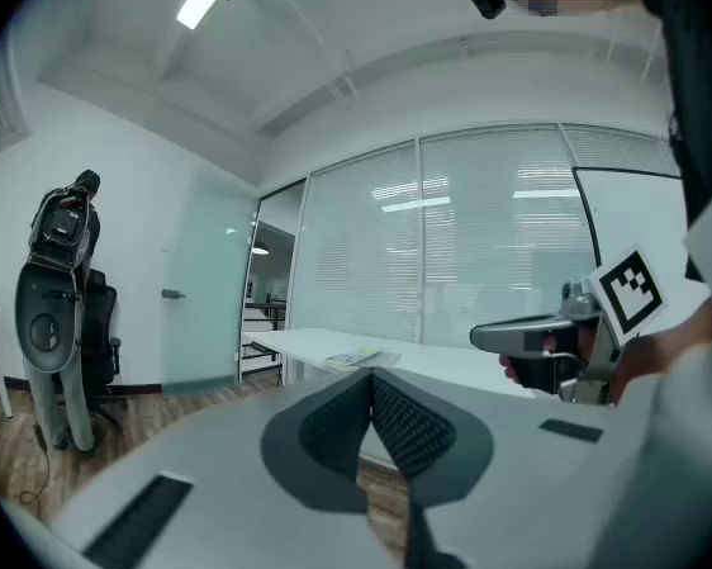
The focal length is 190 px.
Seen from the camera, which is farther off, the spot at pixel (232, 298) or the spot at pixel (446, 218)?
the spot at pixel (232, 298)

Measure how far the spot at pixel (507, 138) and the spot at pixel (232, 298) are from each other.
~287.5 cm

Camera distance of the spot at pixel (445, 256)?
~102.1 cm

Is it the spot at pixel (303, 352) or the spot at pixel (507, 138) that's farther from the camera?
the spot at pixel (507, 138)

